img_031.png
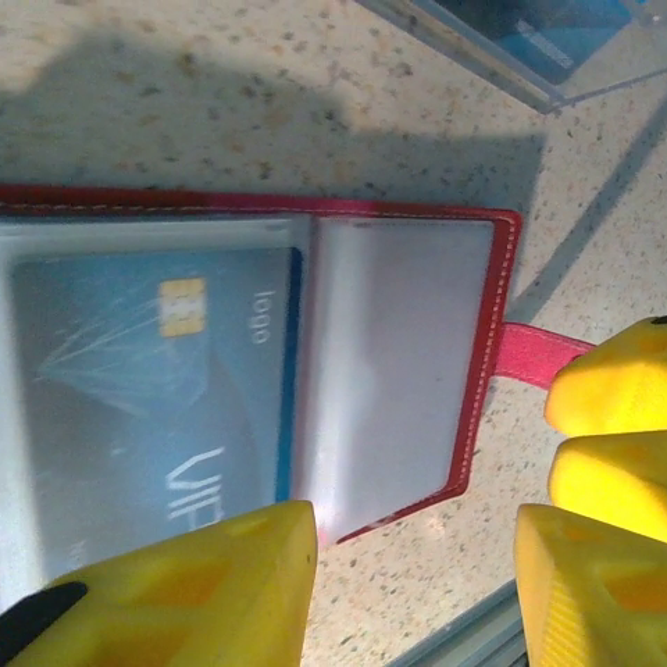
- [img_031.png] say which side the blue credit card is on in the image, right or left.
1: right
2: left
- 2
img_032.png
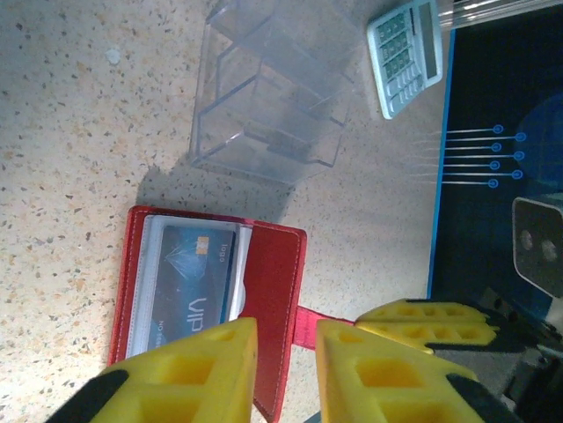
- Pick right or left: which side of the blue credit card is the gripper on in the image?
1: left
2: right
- 2
